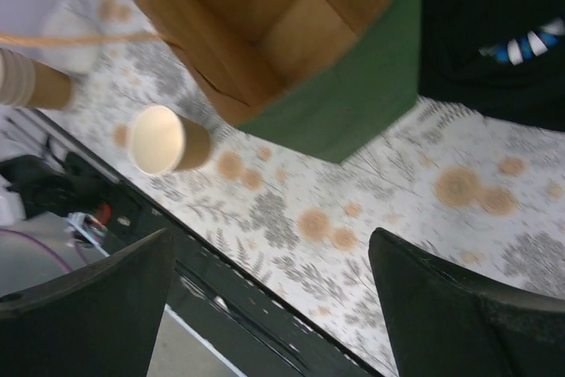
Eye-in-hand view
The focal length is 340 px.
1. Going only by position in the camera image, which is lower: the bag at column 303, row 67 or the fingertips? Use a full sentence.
In the camera image, the fingertips appear lower than the bag at column 303, row 67.
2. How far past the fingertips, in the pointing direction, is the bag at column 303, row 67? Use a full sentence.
The fingertips would draw even with the bag at column 303, row 67 after a forward move of 12.7 inches.
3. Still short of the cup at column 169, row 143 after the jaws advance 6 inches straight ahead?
yes
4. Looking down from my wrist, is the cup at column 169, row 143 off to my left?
yes
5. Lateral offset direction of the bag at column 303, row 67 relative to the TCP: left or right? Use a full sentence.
Aligning the TCP with the bag at column 303, row 67 requires a shift to the right.
